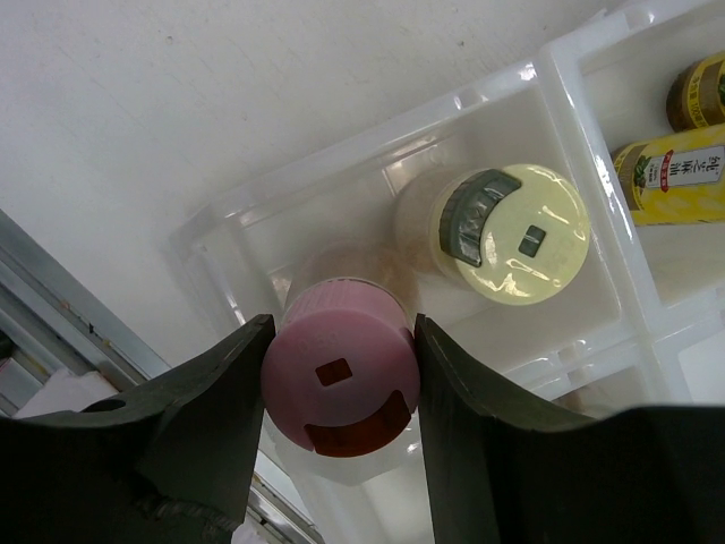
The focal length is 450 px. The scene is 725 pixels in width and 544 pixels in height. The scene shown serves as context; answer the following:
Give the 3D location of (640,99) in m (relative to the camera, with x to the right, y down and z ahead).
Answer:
(0.151, -0.097, 0.238)

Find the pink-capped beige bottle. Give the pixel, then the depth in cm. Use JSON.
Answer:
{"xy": [341, 391], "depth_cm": 12.6}

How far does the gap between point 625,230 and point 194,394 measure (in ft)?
0.538

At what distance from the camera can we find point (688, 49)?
23.6 cm

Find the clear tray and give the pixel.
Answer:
[374,149]

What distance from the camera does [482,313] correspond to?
0.255 m

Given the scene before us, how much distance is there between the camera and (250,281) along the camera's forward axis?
0.770ft

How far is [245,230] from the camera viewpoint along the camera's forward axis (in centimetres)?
24.5

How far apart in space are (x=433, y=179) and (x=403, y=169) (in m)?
0.032

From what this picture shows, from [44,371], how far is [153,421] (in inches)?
9.98

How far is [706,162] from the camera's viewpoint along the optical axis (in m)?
0.169

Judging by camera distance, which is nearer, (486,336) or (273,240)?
(486,336)

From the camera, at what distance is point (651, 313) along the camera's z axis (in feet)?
0.573

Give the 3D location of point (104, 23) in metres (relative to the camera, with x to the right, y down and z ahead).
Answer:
(-0.135, -0.134, 0.230)

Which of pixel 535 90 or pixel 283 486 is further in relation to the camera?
pixel 283 486

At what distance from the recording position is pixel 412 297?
0.820 ft

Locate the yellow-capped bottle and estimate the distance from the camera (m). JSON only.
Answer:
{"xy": [515, 232], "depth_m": 0.143}

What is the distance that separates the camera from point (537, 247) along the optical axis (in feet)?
0.473

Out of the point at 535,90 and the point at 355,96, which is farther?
the point at 355,96
